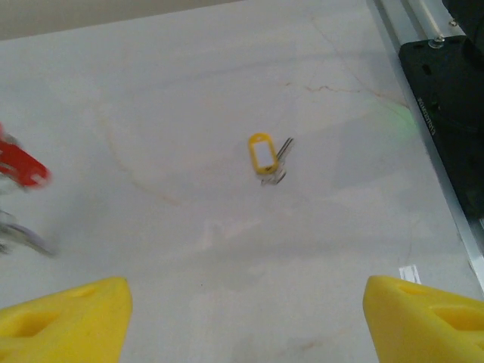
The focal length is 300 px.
Q1. Is the end effector positioned to the right of the small white paper sticker at x=408, y=273?
A1. nope

Q2. Would the yellow plastic key tag at x=262, y=152 remain out of reach after the fingertips travel 8 centimeters straight toward it?
A2. yep

Q3. Up or down in the image: which way must the small white paper sticker at x=408, y=273 move to reach the yellow plastic key tag at x=262, y=152?
A3. up

